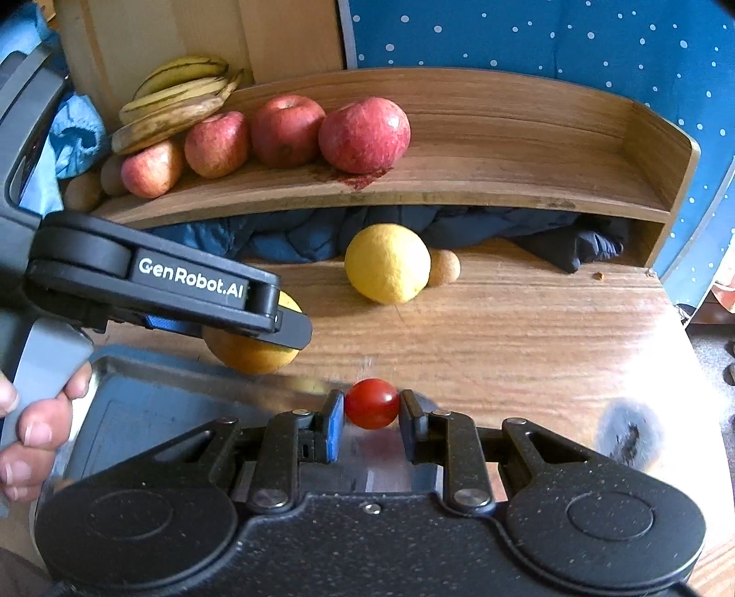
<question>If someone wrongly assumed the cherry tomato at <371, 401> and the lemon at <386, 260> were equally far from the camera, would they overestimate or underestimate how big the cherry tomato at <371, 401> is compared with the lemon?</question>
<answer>overestimate</answer>
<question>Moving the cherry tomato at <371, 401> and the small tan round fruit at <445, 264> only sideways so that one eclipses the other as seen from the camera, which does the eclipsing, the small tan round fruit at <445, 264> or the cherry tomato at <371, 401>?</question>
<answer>the cherry tomato</answer>
